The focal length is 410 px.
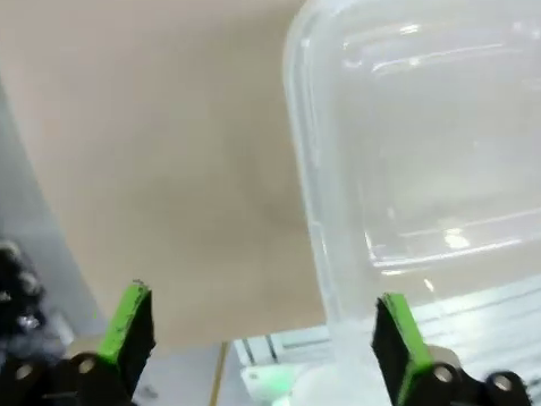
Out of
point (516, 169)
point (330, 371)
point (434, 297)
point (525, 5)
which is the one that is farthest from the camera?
point (330, 371)

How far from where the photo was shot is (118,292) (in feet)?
0.974

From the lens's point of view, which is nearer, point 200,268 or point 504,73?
point 504,73

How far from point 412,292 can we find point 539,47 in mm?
191

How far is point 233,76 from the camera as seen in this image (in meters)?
0.230

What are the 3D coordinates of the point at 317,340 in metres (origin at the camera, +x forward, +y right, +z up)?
(0.485, 0.059, -0.169)

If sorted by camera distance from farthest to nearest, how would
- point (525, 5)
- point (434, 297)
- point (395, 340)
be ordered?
1. point (434, 297)
2. point (525, 5)
3. point (395, 340)

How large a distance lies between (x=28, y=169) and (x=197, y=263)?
116.9 centimetres

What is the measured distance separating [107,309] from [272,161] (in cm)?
18.1

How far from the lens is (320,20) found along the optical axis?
215mm

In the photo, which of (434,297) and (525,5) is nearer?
(525,5)

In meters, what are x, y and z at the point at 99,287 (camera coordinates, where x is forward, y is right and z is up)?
(0.297, -0.133, -0.066)

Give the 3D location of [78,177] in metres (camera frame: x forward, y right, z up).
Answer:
(0.260, -0.131, 0.017)

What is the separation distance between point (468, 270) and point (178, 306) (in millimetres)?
217

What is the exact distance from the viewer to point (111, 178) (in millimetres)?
259

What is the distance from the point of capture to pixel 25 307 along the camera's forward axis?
1.316m

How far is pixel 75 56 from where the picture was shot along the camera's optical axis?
0.227 meters

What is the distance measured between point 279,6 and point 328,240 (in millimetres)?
150

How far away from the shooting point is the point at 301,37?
0.219m

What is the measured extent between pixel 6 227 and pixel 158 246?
1.332 metres

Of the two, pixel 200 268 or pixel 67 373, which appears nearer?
pixel 67 373

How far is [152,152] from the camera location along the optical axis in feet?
0.822

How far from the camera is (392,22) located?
21.2cm
